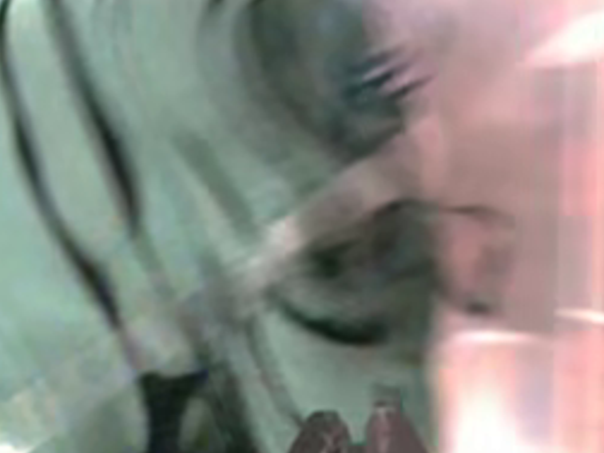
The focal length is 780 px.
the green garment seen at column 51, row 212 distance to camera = 0.196 metres
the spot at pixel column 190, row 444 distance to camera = 0.198 metres
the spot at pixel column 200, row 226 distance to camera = 0.200 metres
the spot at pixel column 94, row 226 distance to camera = 0.197 metres
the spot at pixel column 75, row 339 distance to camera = 0.197 metres
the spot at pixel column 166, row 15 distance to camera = 0.197 metres
